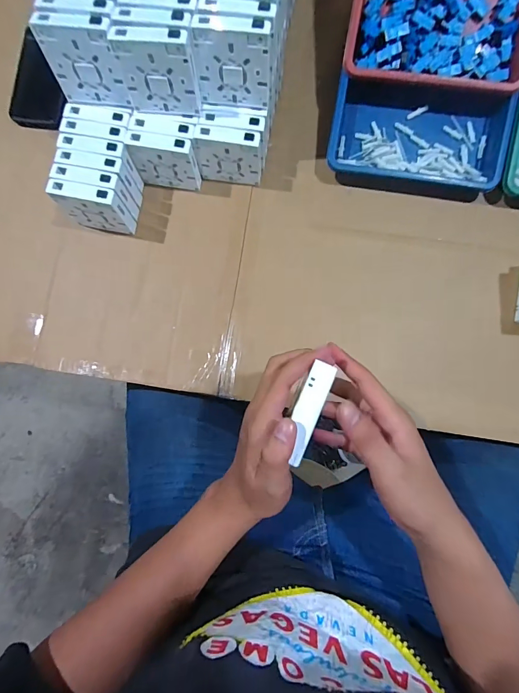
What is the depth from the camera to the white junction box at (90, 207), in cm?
48.8
